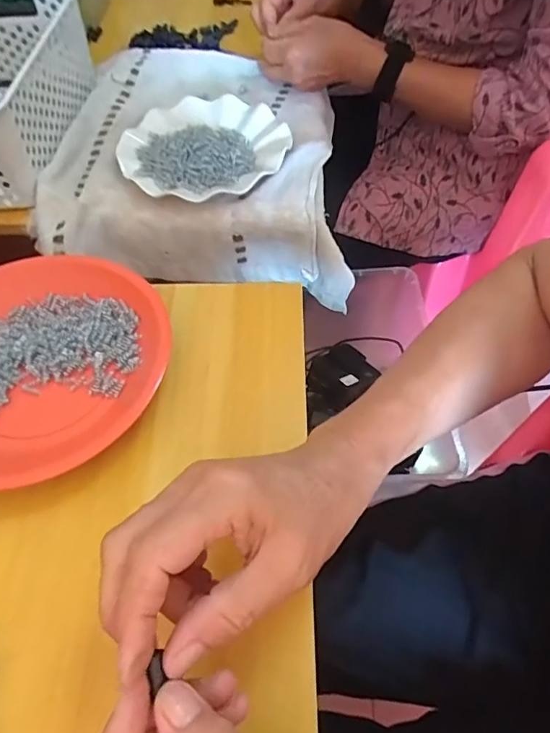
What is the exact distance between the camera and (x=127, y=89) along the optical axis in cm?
63.8

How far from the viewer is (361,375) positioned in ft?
2.17

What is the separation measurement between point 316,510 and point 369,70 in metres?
0.56

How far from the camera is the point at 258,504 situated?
211mm

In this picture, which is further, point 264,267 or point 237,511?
point 264,267

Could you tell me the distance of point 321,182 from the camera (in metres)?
0.54

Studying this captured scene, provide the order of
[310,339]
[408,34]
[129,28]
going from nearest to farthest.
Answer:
[408,34] → [310,339] → [129,28]

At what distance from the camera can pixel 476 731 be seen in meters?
0.35

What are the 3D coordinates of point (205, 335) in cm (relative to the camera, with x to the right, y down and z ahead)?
(-5.5, -2.4, 38.6)

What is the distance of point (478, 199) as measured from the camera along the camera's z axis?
2.062 ft

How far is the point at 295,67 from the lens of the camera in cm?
59.1

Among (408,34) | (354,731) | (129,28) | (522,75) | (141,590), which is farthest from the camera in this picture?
(129,28)

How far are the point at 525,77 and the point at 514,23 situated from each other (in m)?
0.06

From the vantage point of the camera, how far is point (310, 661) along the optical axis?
269mm

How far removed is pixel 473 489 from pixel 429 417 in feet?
0.68

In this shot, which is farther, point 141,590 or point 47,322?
point 47,322

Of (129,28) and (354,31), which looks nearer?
(354,31)

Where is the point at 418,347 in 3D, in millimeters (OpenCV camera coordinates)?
(93, -12, 320)

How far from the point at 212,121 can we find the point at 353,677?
0.59 metres

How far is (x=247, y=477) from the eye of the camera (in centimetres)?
21.6

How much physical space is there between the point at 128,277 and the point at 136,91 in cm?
38.3

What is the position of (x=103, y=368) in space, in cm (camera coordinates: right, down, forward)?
(-12.7, 0.1, 36.6)

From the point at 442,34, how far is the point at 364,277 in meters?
0.29
